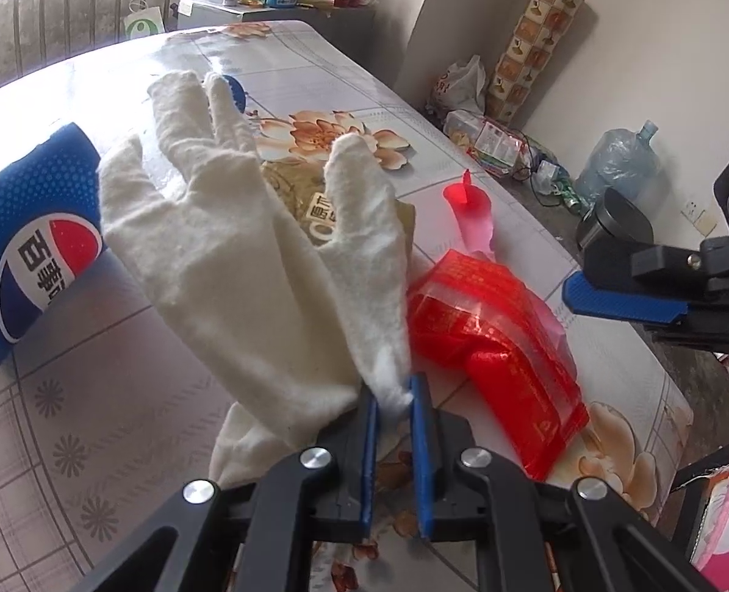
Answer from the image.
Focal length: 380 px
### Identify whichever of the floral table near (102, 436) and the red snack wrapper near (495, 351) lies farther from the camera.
The red snack wrapper

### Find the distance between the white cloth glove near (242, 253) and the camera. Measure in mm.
103 mm

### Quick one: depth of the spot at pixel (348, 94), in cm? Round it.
28 cm

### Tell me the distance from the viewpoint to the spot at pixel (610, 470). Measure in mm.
132 mm

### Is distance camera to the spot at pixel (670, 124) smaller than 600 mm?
Nope

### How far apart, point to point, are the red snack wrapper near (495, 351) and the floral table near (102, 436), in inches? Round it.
6 in

